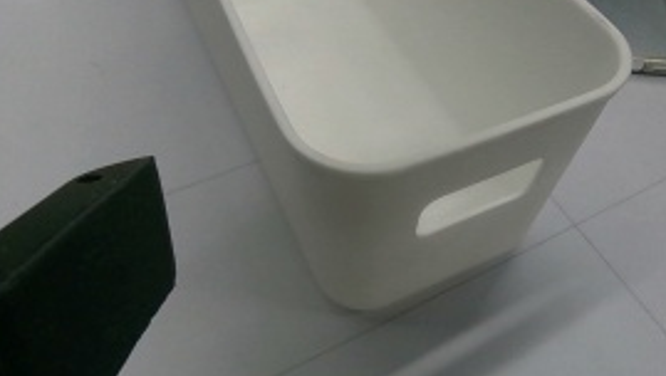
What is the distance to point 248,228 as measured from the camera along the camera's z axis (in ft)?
0.73

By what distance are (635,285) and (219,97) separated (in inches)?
8.03

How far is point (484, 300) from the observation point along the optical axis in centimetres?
19.9

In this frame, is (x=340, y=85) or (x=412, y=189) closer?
(x=412, y=189)

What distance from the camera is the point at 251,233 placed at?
0.731 ft

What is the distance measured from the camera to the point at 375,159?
241 millimetres

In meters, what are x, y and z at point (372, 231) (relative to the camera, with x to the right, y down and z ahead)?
(0.011, 0.011, 0.141)

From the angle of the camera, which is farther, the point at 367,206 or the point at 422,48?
the point at 422,48

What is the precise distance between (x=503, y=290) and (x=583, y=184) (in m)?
0.07

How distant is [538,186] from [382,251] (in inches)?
2.12

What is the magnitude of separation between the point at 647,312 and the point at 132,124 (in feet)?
0.77

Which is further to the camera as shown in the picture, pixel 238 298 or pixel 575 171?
pixel 575 171

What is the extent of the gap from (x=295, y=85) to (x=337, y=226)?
0.472 ft

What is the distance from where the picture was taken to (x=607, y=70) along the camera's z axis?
143 millimetres

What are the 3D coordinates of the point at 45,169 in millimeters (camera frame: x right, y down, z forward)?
(-122, -7, 247)

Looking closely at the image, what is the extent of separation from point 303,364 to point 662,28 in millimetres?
269

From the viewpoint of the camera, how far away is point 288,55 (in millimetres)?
284

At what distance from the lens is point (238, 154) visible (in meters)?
0.25

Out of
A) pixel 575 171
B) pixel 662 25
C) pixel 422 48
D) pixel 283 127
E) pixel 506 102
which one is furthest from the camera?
pixel 662 25

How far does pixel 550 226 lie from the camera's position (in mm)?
217

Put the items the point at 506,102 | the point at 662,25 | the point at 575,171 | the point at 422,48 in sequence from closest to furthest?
the point at 506,102, the point at 575,171, the point at 422,48, the point at 662,25

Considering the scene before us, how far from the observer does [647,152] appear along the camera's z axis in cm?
23.7

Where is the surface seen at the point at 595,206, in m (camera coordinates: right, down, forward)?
(0.114, 0.008, 0.221)
